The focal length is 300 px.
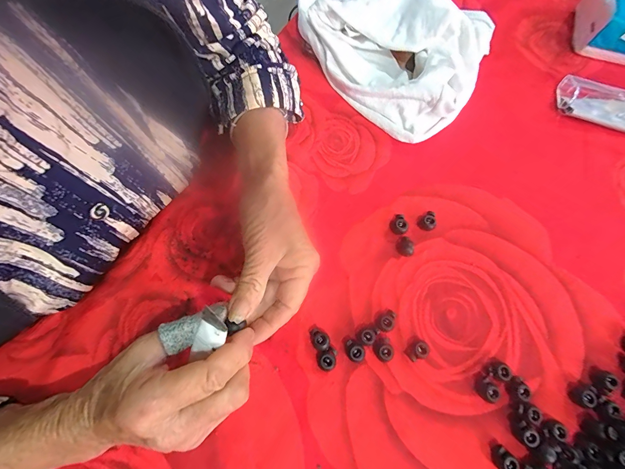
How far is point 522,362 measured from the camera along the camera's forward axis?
10.27 inches

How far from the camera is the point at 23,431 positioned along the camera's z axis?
18.6 centimetres

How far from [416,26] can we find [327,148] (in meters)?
0.16

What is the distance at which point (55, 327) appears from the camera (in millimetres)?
251

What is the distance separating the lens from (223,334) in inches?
7.47

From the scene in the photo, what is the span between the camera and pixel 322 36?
329 mm

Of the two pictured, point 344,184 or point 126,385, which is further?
point 344,184

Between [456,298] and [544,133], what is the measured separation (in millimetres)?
226

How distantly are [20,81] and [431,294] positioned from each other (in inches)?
12.59

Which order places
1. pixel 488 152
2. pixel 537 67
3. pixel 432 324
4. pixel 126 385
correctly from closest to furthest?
pixel 126 385 → pixel 432 324 → pixel 488 152 → pixel 537 67

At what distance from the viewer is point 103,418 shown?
6.79 inches

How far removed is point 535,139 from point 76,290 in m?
0.47

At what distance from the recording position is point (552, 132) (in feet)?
1.11

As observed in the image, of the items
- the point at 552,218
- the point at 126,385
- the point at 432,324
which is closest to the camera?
the point at 126,385

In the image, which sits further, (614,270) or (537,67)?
(537,67)

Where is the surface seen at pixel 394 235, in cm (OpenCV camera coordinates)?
(8.1, 0.1, 29.8)

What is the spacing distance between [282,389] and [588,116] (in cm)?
43.4

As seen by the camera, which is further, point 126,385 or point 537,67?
point 537,67

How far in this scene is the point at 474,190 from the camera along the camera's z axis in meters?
0.31

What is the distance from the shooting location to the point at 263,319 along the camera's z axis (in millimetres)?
230

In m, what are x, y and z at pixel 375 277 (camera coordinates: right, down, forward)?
(0.060, 0.041, 0.286)

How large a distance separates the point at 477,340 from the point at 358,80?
28.6 centimetres

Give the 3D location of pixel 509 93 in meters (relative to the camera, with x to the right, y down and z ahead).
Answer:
(0.237, -0.170, 0.361)
